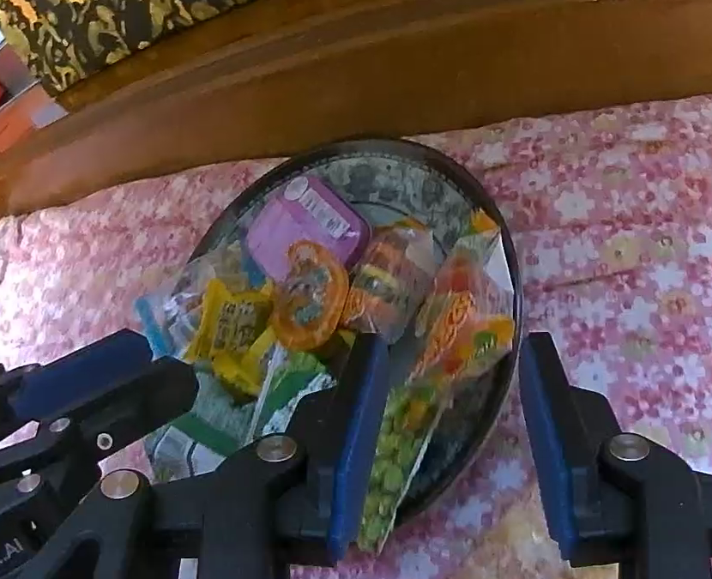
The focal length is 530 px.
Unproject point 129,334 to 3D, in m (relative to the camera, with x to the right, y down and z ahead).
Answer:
(-0.086, 0.019, 0.187)

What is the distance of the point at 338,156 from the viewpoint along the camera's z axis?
24.0 centimetres

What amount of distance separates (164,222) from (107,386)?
16.7 centimetres

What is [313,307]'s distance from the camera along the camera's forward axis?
0.189 metres

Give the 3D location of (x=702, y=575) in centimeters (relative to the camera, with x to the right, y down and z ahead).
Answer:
(4.0, 3.8, 4.8)

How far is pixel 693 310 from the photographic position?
148mm

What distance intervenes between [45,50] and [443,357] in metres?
0.334

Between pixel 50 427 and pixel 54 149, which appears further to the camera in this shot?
pixel 54 149

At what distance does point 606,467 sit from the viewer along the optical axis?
2.87 inches

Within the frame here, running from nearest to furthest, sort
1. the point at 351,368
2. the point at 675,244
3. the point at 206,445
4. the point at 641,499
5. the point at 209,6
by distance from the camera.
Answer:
the point at 641,499 < the point at 351,368 < the point at 675,244 < the point at 206,445 < the point at 209,6

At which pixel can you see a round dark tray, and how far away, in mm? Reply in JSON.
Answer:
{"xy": [408, 160], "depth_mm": 218}

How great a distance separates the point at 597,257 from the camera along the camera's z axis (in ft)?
0.558

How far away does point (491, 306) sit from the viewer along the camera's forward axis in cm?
14.9

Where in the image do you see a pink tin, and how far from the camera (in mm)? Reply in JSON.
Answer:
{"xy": [305, 229], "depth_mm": 224}

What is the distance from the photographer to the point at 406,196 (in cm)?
22.0

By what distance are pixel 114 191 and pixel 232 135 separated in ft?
0.395

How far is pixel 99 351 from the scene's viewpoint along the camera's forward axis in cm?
17.6

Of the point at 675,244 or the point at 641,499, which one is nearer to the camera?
the point at 641,499

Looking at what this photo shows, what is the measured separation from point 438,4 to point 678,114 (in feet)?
0.327
